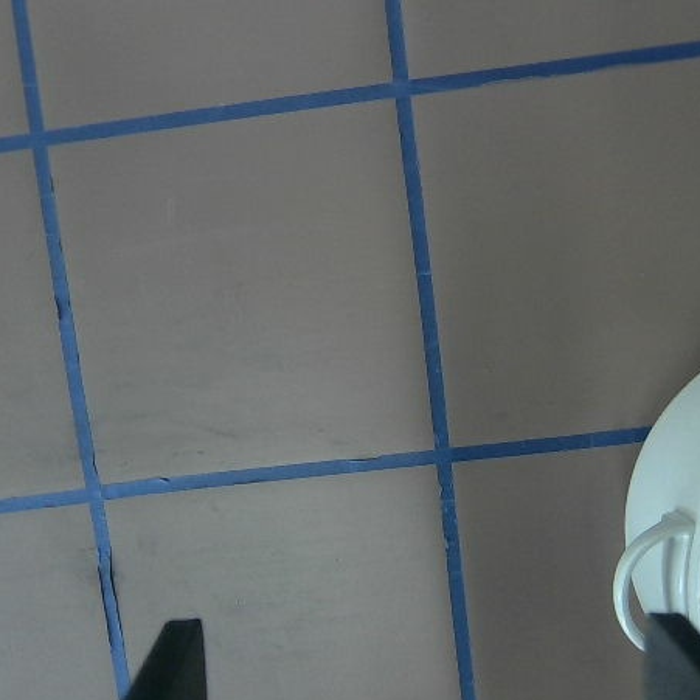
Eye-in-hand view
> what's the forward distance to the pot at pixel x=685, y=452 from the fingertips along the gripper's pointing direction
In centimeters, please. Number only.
22.8
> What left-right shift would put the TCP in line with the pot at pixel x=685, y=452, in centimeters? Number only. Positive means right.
+16.2
